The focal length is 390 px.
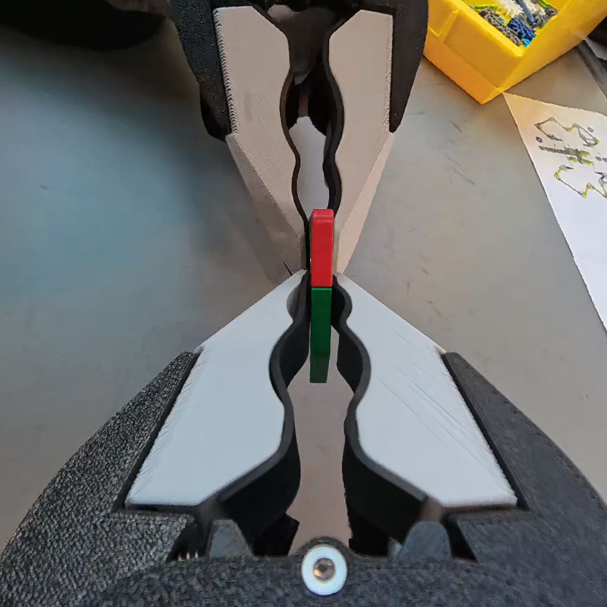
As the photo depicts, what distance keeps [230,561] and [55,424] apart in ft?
0.43

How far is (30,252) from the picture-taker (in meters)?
0.18

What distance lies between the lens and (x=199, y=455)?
0.233ft

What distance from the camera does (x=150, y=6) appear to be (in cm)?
23.7

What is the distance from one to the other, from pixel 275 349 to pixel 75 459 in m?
0.04

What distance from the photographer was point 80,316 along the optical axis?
0.571ft

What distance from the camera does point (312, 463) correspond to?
167mm

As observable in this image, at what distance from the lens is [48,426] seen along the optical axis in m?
0.15

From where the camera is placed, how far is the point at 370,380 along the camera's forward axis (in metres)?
0.09

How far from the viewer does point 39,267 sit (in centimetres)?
18.0

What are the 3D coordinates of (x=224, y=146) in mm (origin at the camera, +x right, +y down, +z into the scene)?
(-46, -92, 243)

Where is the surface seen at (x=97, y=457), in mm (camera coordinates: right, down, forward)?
(-37, 28, 72)

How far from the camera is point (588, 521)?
0.190 ft

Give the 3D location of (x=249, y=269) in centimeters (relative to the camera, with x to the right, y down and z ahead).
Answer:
(-2.7, -1.7, 20.7)
